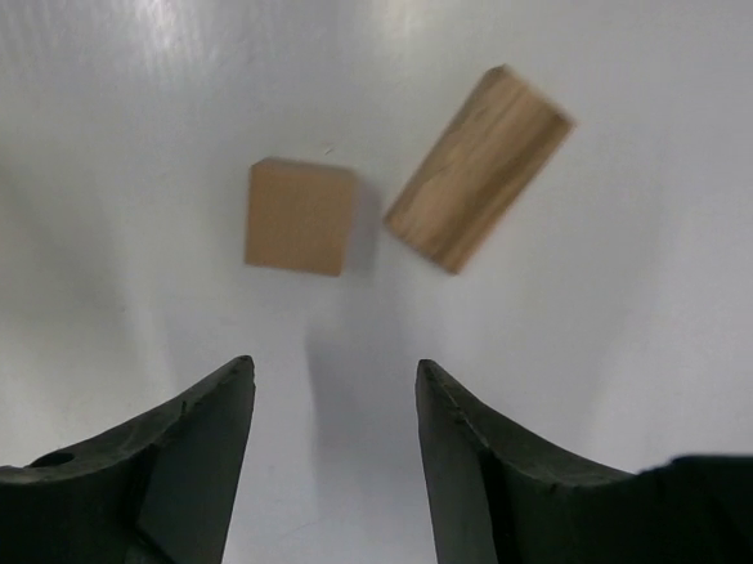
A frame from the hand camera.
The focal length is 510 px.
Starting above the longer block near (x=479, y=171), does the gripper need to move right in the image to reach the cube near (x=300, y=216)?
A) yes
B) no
B
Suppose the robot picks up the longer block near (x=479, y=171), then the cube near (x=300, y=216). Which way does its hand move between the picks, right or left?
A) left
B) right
A
